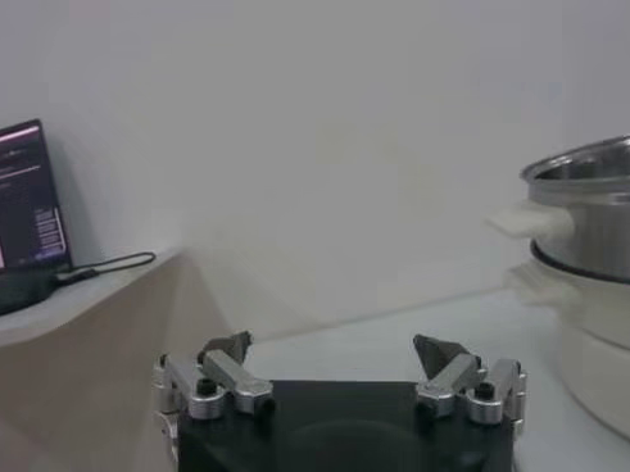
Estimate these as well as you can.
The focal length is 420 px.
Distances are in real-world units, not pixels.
How far is it from the spot at (266, 63) over to the spot at (307, 193)?
Answer: ~21.4 centimeters
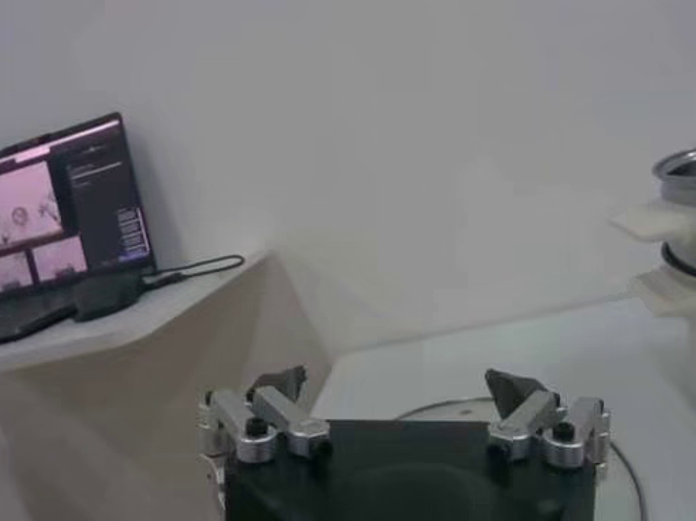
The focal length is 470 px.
How far is it from the spot at (658, 361) over to the spot at (408, 169)?
Answer: ~40.5 centimeters
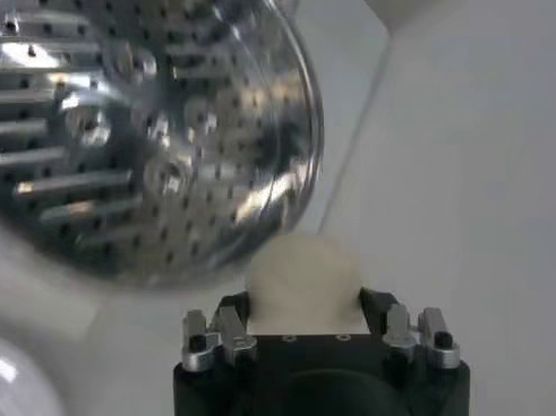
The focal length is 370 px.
How far is it from the spot at (542, 315) over to the perforated tray @ (117, 124)?
Answer: ~43.2 centimeters
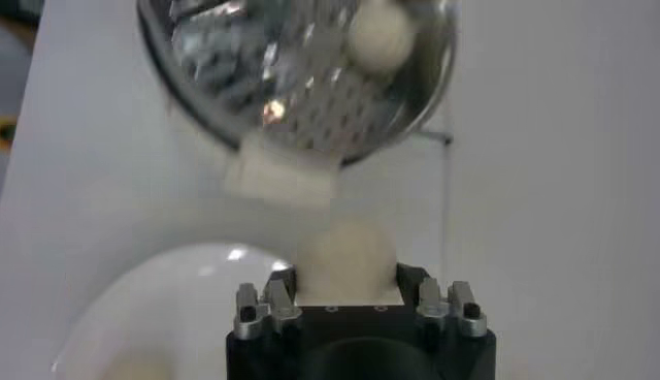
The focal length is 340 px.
How far is it from the spot at (337, 120) over to the baozi @ (348, 260)?
Answer: ~18.1 centimeters
